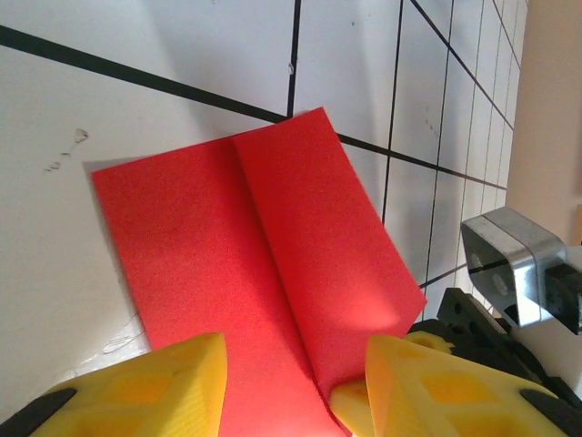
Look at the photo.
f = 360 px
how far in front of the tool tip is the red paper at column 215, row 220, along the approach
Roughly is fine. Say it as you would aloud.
Thirty-nine millimetres
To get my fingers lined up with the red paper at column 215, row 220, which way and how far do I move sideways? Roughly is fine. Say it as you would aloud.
Twenty-seven millimetres to the left
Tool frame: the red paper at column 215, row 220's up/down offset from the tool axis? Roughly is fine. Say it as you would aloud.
Nineteen millimetres up
